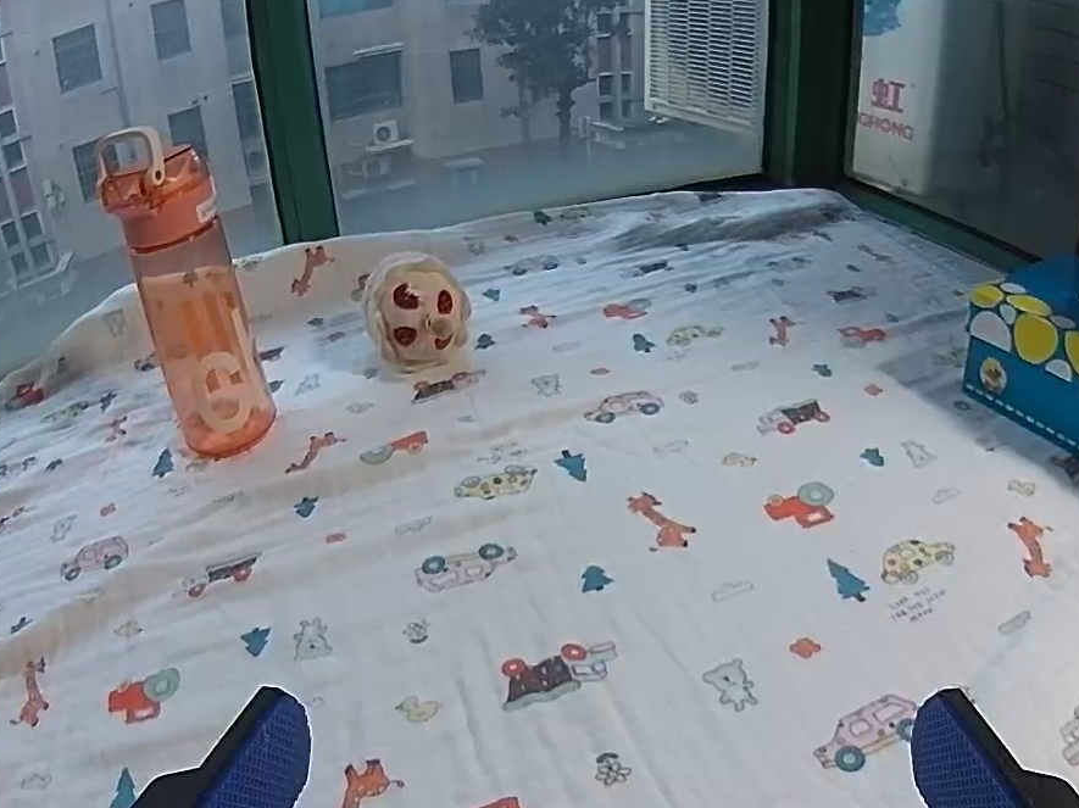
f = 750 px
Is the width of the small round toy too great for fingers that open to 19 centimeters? No.
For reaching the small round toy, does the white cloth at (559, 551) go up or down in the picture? Up.
